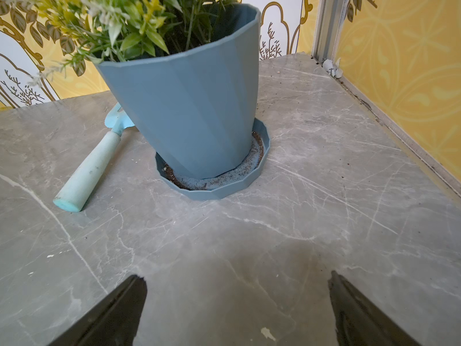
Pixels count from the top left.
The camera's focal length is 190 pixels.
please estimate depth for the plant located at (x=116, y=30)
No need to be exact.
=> 109 millimeters
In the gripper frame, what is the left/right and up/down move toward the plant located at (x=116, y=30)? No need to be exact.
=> left by 65 millimeters, up by 106 millimeters
